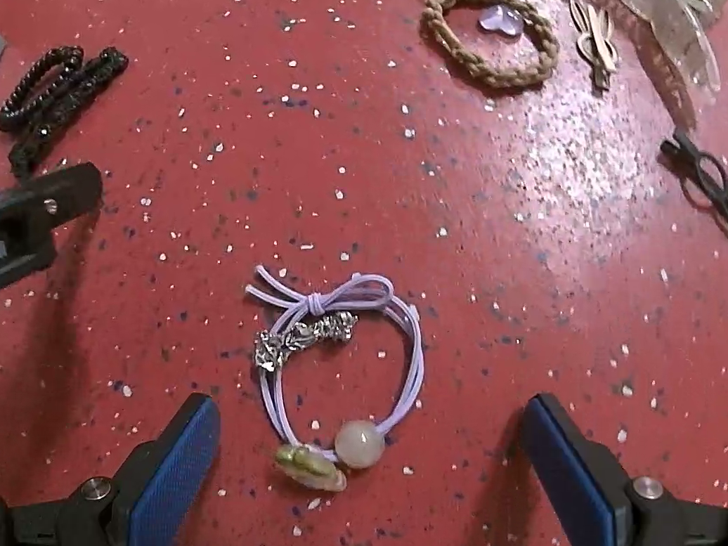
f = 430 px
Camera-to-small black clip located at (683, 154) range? 5.0 inches
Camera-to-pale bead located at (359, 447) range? 4.4 inches
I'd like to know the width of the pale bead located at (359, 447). 0.5 inches
